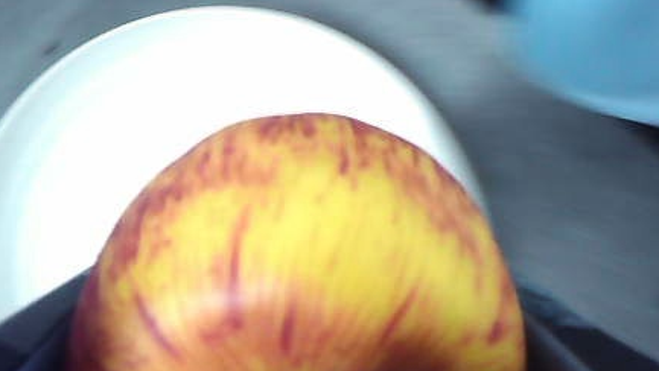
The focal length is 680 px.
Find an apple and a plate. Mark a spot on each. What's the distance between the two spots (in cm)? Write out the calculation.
Apple: pixel (303, 288), depth ≈ 8.3 cm
Plate: pixel (99, 123), depth ≈ 29.5 cm
Offset in the image plane ≈ 8.9 cm
Depth offset = 29.5 - 8.3 = 21.2 cm
Straight-line distance = √(offset in the image plane² + depth offset²) = √(8.9² + 21.2²) = 23.0 cm
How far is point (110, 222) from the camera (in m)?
0.287
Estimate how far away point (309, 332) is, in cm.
8.3
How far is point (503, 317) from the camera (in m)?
0.093
